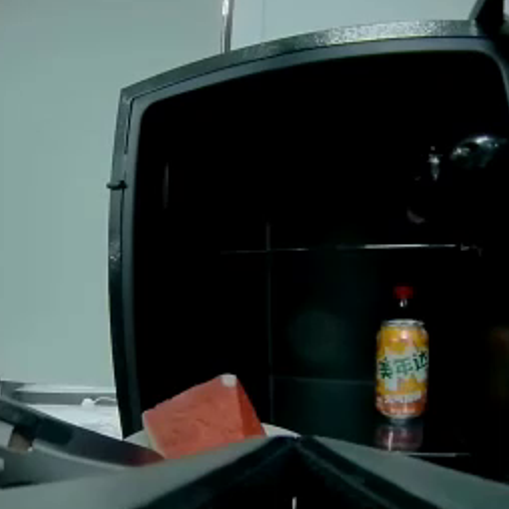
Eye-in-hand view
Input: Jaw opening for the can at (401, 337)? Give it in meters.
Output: Around 0.058 meters across.
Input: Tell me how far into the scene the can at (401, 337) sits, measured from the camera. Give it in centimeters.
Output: Approximately 33.1 centimeters.
